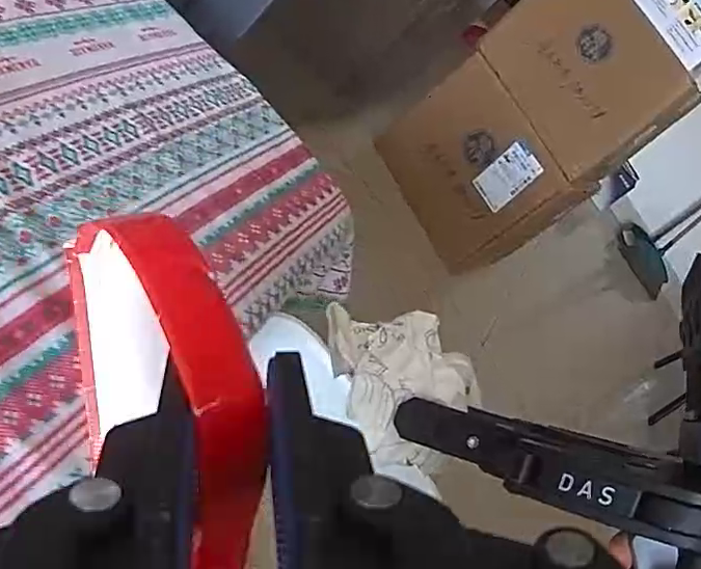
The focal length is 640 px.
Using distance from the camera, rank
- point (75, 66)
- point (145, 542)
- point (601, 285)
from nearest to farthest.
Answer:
point (145, 542), point (75, 66), point (601, 285)

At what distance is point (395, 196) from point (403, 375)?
3.276ft

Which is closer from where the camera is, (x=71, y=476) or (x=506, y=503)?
(x=71, y=476)

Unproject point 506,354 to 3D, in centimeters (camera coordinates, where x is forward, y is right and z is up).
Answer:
(126.5, 31.7, -14.4)

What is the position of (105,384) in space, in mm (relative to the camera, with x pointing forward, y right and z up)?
(194, -78, -34)

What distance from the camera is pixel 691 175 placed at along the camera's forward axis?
2.48 m

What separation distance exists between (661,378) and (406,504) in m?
2.22

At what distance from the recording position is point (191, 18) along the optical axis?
60.1 centimetres

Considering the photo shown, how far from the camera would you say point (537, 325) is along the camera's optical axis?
1453 mm

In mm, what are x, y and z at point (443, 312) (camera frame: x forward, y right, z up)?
(1160, 171, -51)

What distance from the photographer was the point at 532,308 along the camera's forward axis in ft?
4.84

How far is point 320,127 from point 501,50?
1.227 ft

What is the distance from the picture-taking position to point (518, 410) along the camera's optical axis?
1191mm

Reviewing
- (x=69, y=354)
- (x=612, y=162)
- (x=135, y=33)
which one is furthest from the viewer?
(x=612, y=162)

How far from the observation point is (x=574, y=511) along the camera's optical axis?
0.19 metres

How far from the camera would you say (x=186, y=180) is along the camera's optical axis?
36.9 centimetres

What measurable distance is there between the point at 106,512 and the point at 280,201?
360mm

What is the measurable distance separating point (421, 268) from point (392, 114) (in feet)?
1.38

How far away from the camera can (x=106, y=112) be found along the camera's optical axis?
348mm

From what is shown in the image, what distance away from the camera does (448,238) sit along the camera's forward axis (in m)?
1.24

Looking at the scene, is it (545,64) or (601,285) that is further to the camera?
(601,285)

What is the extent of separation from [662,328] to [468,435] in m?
2.44

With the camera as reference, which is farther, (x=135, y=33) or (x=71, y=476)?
(x=135, y=33)
